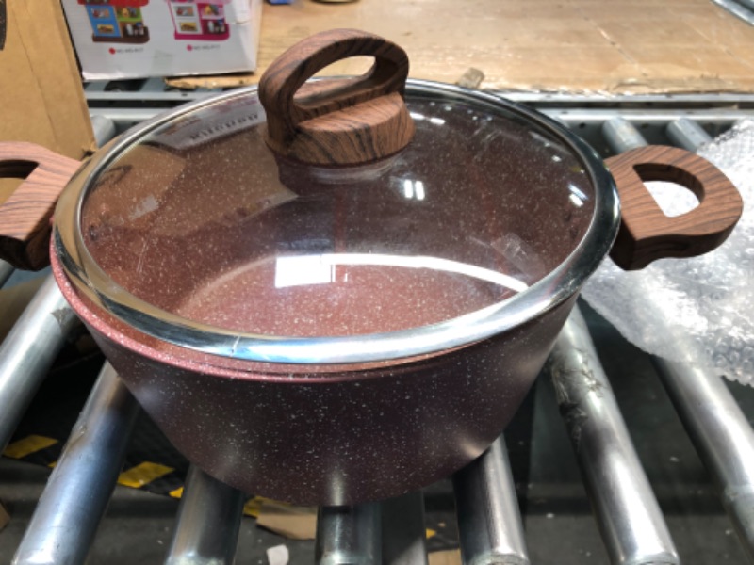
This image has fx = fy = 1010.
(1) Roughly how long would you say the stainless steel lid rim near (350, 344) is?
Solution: 258 mm
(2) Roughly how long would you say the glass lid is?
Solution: 320 mm
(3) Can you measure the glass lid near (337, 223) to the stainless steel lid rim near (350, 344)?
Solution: 130 mm
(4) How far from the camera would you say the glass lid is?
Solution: 578 mm
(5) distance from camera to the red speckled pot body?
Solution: 479 mm
